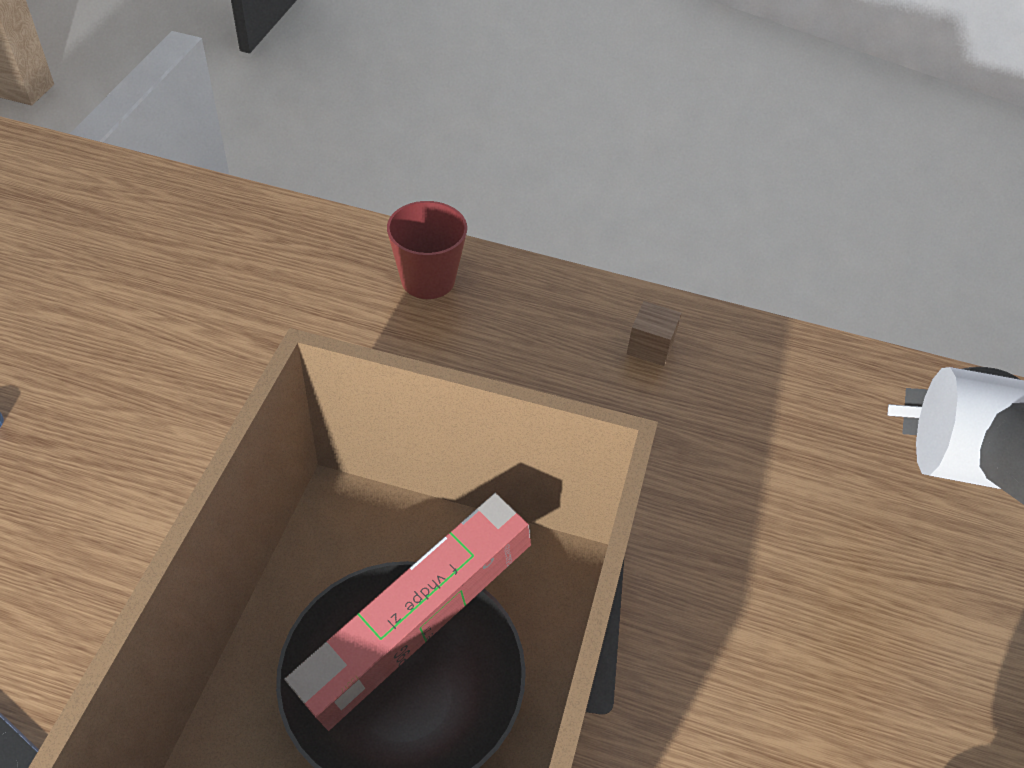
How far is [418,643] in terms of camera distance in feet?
2.549

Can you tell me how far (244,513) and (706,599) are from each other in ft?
1.279

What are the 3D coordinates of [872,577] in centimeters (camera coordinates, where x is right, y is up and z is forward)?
(31.5, -16.9, 89.5)

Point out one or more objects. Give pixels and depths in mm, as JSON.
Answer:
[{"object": "bowl", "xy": [418, 699], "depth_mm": 797}, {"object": "cup", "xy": [427, 236], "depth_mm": 1094}]

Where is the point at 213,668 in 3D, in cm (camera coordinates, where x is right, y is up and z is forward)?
(-23.5, -22.4, 80.6)

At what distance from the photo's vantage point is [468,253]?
3.709 feet

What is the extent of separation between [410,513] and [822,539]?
0.369m

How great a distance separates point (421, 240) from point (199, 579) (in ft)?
1.582

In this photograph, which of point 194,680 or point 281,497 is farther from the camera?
point 281,497

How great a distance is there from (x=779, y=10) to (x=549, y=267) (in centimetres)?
214.4

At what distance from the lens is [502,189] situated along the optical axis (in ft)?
7.910

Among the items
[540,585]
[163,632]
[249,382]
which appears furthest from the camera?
[249,382]

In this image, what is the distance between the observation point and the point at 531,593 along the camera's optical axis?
0.864 metres

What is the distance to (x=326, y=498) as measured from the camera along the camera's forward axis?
2.999 ft

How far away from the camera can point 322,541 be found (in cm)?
88.6

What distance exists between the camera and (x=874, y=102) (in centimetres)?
271.4

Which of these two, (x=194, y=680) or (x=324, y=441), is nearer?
(x=194, y=680)

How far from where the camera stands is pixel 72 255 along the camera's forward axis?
109.7 centimetres
